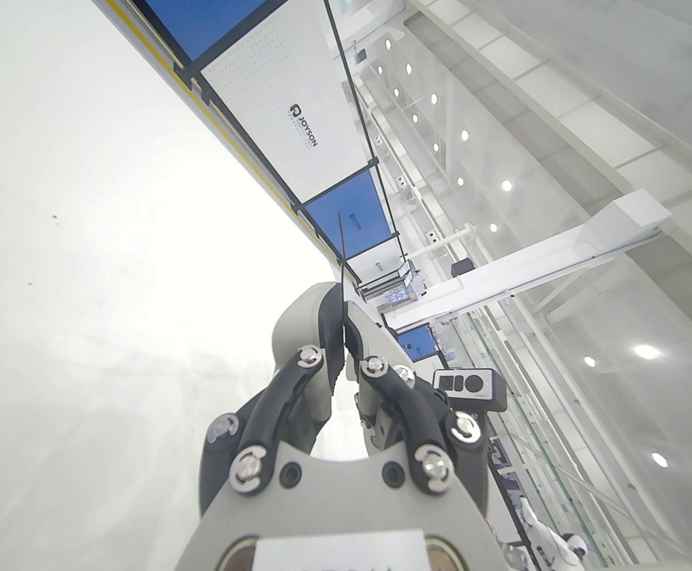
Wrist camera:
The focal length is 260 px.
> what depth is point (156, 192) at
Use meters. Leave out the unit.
0.234
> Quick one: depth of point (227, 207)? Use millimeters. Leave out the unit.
345
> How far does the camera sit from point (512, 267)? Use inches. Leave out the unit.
118.0
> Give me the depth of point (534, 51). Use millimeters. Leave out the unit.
2899
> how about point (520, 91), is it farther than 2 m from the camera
yes
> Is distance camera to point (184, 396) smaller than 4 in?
no
